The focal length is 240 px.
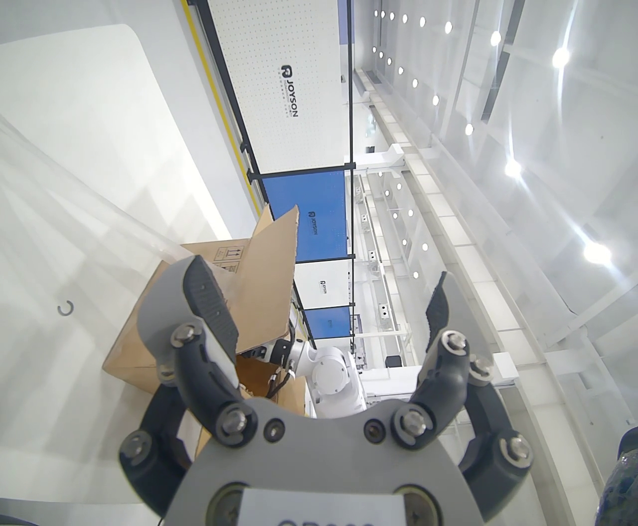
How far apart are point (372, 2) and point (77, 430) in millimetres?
10325

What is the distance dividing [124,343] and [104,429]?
108 millimetres

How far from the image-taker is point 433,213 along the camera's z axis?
570.0 centimetres

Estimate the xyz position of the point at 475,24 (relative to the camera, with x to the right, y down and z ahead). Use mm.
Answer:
(2822, -4516, 4048)

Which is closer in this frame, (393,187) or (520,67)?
(520,67)

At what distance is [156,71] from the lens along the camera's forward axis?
1.289 metres

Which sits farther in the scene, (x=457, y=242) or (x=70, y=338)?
(x=457, y=242)

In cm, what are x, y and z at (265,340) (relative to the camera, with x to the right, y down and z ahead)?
(-6.6, 8.6, 26.0)

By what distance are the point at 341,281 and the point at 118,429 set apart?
393.3 cm

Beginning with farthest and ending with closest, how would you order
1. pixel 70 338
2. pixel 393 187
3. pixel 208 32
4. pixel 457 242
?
pixel 393 187
pixel 457 242
pixel 208 32
pixel 70 338

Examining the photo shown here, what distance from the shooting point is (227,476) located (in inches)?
2.05

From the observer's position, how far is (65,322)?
0.841 ft

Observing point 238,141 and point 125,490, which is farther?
point 238,141

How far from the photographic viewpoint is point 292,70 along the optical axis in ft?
6.454

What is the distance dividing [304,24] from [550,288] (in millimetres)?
4737

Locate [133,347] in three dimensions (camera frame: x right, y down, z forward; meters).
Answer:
(-0.258, 0.114, 0.307)

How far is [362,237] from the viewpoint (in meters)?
7.069

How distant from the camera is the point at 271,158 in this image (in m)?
2.569

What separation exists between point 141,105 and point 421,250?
6.786 m

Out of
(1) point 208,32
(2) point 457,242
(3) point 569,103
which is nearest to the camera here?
(1) point 208,32

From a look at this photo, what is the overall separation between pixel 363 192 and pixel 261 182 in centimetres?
519.1

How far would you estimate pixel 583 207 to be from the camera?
2952 mm

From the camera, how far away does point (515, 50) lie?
3470mm
